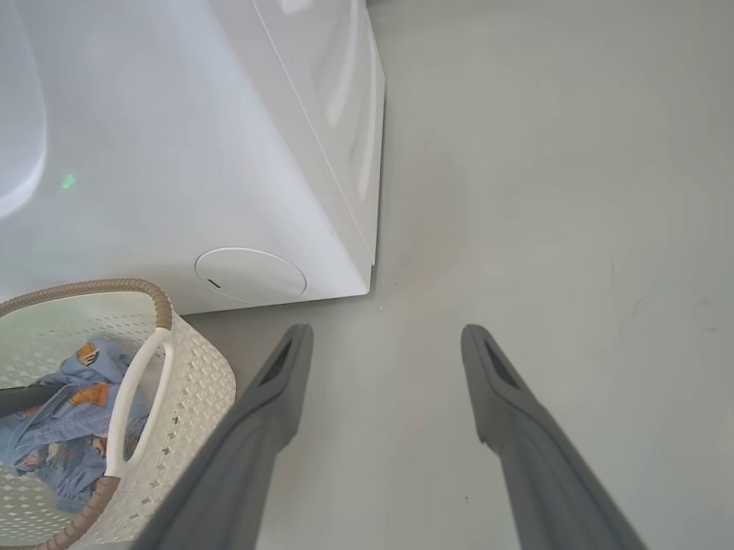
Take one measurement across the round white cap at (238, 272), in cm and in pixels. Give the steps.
Real span ≈ 10.6 cm
Endpoints: (196, 261), (303, 290)
Span in pixels = sqrt((303 - 196)^2 + (290 - 261)^2) = 111 px
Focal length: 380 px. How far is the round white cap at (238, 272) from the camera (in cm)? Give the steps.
Depth = focal length * real span / span in pixels = 380 * 10.6 / 111 = 36.3 cm
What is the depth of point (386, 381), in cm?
36.1
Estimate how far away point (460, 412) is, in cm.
32.7
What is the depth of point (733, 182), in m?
0.359
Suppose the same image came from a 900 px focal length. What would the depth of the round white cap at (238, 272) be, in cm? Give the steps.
Depth = focal length * real span / span in pixels = 900 * 10.6 / 111 = 85.9 cm
